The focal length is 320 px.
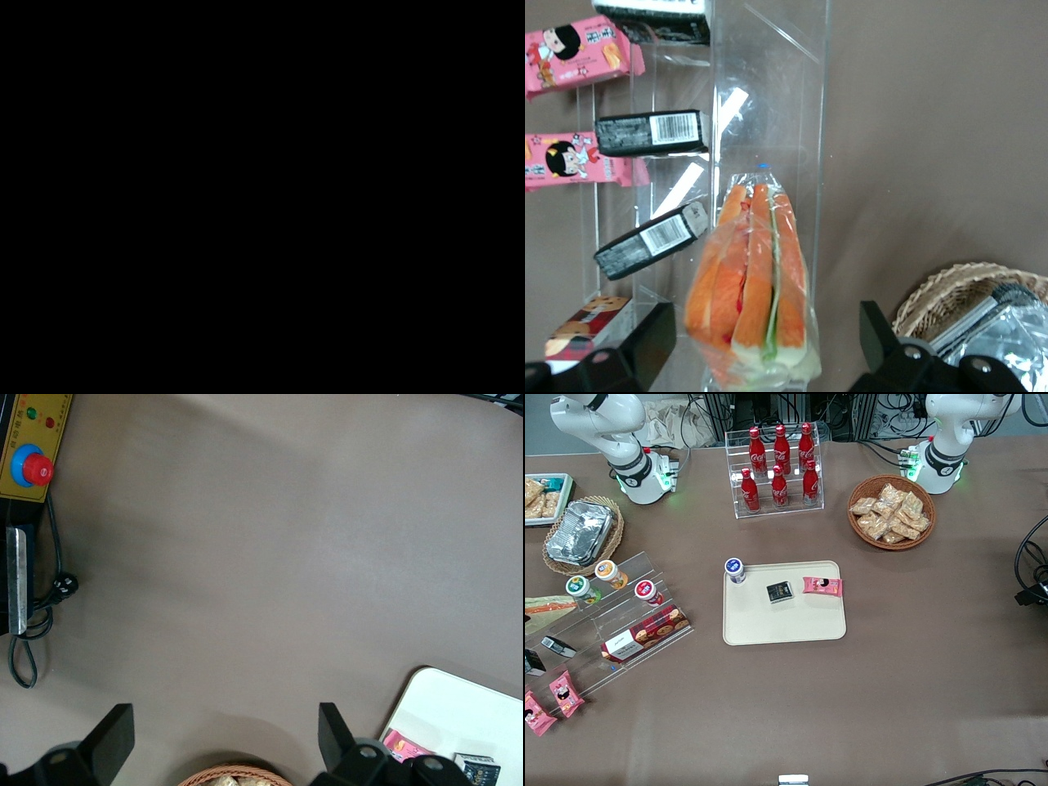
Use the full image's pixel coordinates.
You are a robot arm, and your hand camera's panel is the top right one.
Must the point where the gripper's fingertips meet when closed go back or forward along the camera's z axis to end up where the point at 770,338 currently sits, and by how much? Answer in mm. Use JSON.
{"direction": "back", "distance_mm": 34}

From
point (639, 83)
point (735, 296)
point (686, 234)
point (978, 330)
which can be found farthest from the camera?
point (639, 83)

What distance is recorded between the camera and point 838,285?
38.5 centimetres

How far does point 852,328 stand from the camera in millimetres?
392

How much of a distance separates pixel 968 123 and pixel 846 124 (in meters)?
0.14

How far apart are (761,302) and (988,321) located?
0.28 meters

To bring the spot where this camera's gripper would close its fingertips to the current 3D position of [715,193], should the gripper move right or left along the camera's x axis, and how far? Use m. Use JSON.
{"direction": "left", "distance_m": 0.043}

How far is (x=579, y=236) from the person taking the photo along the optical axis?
0.37 metres

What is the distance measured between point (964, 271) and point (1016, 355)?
4.23 inches

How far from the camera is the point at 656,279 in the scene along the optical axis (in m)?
0.38

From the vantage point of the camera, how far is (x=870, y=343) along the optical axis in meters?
0.12

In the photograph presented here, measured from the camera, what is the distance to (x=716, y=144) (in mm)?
226

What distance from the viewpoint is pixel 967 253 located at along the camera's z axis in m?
0.38

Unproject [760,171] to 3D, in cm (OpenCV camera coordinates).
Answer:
(-2.4, -2.0, 25.6)

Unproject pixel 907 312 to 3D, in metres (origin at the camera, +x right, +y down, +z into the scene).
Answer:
(0.136, 0.135, 0.365)

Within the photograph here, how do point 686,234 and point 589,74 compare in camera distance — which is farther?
point 589,74

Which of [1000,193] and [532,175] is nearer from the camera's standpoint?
[532,175]

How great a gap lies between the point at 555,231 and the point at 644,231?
8.68 inches

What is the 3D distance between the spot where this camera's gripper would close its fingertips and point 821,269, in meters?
0.23

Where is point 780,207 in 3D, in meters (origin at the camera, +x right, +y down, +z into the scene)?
(-0.006, 0.006, 0.194)

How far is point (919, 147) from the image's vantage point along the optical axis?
36.7 cm

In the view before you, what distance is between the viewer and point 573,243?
0.37 meters

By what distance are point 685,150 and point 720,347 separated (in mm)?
147

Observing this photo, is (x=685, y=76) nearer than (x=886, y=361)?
No

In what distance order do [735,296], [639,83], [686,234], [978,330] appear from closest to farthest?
[735,296] < [686,234] < [978,330] < [639,83]

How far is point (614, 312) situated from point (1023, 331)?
43.0 cm

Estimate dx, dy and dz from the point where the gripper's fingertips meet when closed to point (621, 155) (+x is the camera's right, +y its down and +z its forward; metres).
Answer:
(-0.110, -0.083, 0.067)
